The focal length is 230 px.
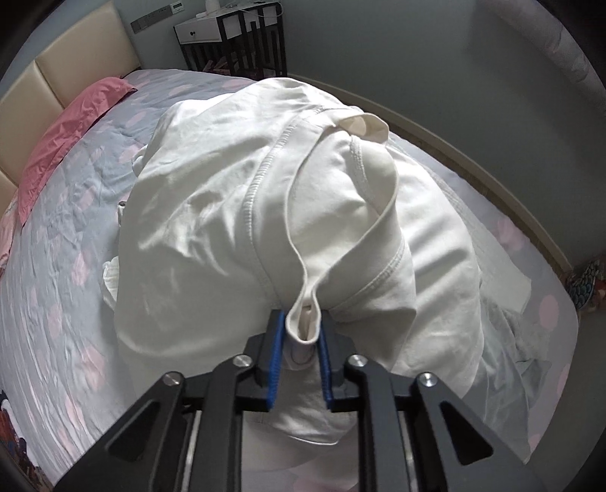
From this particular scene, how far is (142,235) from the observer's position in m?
0.140

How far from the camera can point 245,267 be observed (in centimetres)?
11.5

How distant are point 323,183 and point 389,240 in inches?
1.89

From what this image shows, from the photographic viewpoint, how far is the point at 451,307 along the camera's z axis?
0.136 m

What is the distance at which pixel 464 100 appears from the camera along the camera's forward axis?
0.627m

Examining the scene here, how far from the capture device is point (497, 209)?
28.0 centimetres

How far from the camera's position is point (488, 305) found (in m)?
0.222

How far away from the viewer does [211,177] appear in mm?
139

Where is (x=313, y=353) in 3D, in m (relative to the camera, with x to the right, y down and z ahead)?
(0.006, 0.044, 0.098)

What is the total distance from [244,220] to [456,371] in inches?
7.06

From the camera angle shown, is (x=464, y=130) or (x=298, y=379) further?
(x=464, y=130)

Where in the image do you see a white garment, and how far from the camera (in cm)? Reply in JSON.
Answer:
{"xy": [235, 211], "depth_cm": 11.9}

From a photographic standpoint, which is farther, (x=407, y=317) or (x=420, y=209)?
(x=420, y=209)

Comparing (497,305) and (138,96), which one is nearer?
(497,305)

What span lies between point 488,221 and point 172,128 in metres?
0.427

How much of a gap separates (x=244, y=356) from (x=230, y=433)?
3.2cm

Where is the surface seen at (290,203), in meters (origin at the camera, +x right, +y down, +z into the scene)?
(-0.005, -0.027, 0.121)

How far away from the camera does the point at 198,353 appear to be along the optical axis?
0.123 m
